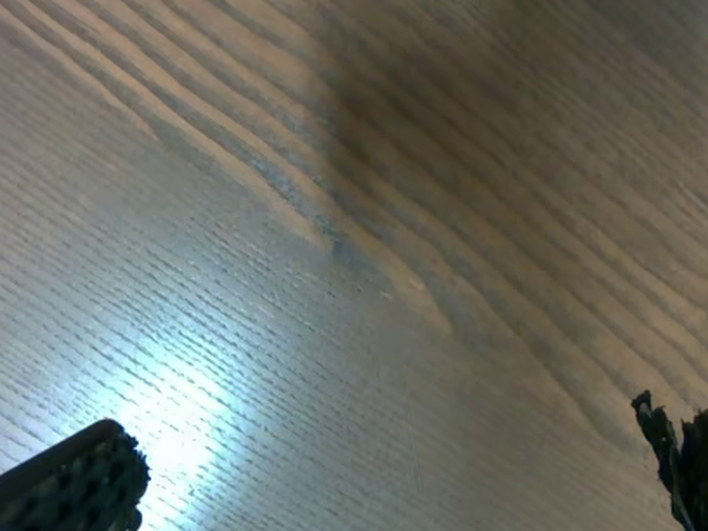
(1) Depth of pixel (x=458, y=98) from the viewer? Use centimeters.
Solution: roughly 21.5 cm
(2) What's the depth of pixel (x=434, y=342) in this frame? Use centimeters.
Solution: roughly 22.6 cm
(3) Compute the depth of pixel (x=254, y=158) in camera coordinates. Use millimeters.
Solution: roughly 216 mm
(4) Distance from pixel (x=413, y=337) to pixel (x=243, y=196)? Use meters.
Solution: roughly 0.086 m
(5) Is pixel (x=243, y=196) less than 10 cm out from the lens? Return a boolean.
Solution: false
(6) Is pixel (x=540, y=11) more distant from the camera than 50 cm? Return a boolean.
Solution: false
